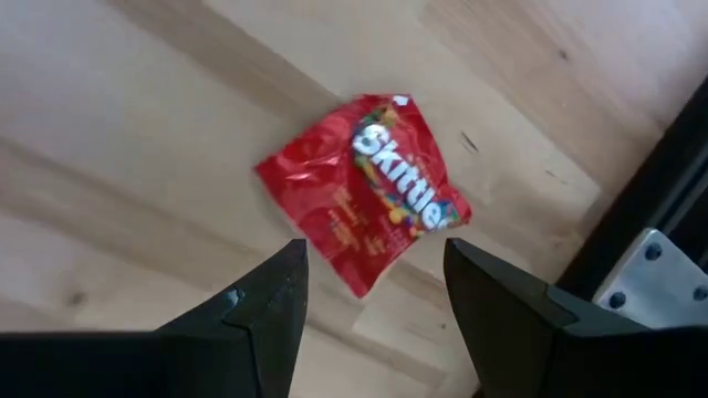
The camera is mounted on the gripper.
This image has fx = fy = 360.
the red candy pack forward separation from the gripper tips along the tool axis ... 42 mm
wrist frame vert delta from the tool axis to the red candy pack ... 12 mm up
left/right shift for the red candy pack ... 9 mm to the left
